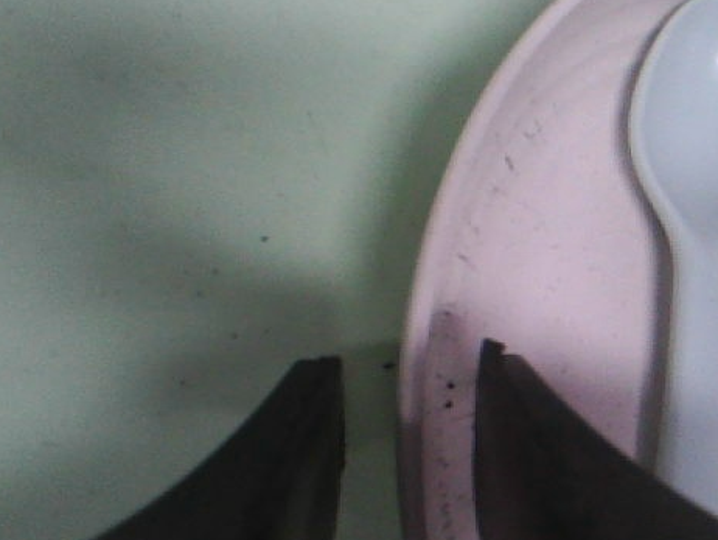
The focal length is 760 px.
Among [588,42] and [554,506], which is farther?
[588,42]

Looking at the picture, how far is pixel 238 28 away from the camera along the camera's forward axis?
13.2 centimetres

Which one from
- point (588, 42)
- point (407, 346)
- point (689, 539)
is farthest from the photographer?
point (588, 42)

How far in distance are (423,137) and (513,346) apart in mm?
43

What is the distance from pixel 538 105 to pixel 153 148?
7.2 centimetres

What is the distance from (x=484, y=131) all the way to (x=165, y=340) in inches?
2.41

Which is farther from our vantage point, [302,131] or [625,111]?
[625,111]

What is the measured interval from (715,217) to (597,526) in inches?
4.32

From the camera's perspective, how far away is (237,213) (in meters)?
0.129

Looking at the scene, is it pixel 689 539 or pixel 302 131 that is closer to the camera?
pixel 689 539

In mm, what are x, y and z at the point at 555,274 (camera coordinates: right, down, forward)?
(39, 1, 149)

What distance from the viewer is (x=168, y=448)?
122 millimetres

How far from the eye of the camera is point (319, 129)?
0.447 feet

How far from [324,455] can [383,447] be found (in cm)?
3.6

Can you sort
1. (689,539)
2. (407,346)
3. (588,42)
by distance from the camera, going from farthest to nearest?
1. (588,42)
2. (407,346)
3. (689,539)

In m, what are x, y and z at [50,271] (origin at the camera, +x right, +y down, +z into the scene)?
(-0.045, 0.000, 0.117)

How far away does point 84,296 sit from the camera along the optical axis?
11.9cm

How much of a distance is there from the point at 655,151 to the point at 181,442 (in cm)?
10.8

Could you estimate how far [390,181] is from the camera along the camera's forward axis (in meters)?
0.142

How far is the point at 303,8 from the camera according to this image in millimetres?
137

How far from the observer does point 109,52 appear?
12.3 centimetres

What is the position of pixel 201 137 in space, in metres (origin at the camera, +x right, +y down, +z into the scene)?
(-0.026, -0.022, 0.128)

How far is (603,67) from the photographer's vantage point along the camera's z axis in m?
0.156
